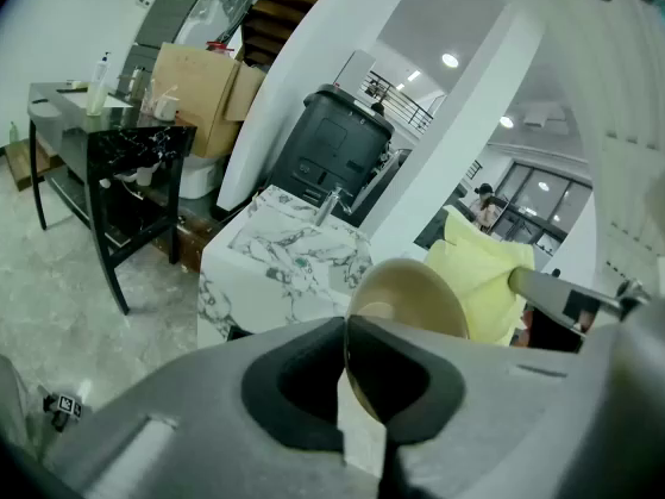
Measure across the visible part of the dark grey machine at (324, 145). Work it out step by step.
Actual size ≈ 53.1 cm
Endpoints: (292, 130), (372, 168)
Apparent size = √((372 − 292)² + (168 − 130)²) = 89 px
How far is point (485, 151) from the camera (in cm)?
597.6
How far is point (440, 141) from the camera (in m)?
0.688
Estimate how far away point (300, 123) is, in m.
0.934
